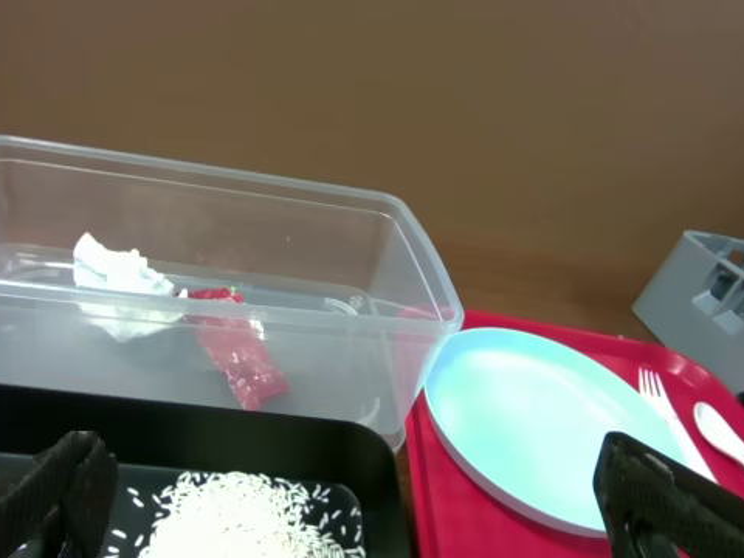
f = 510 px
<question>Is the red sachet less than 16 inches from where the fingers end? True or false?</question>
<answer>true</answer>
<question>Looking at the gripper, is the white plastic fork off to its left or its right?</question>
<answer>For alignment with the white plastic fork, the direction of travel is right.</answer>
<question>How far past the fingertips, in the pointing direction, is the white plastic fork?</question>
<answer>Along the gripper's pointing direction, the white plastic fork lies ahead of the fingertips by 11.1 inches.</answer>
